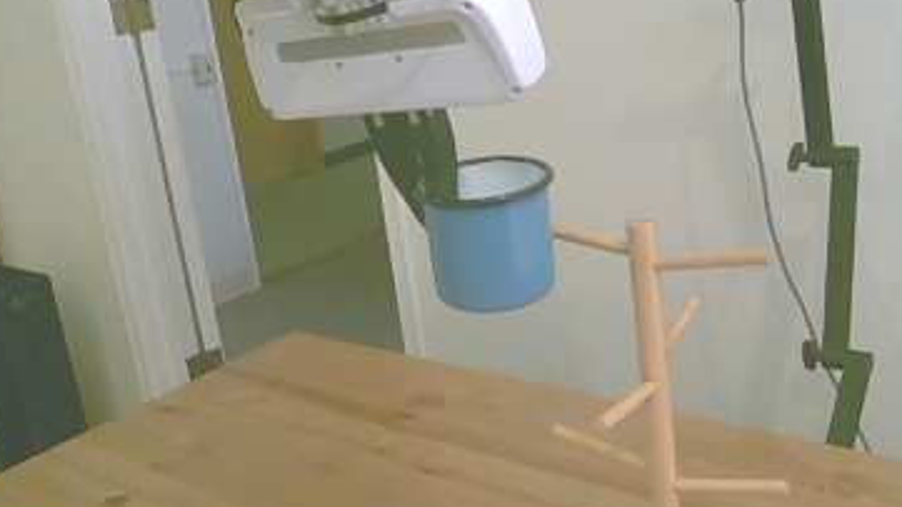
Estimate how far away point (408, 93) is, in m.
0.60
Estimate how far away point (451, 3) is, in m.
0.54
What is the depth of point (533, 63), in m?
0.56
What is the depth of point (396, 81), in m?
0.59
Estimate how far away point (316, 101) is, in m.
0.64
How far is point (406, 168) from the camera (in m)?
0.64
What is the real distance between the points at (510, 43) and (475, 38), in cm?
2.2
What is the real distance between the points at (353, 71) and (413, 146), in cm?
6.0
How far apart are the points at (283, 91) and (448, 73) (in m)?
0.13
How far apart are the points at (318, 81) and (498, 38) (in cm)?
13.8
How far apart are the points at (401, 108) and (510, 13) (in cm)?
10.4
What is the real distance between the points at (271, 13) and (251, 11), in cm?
1.7
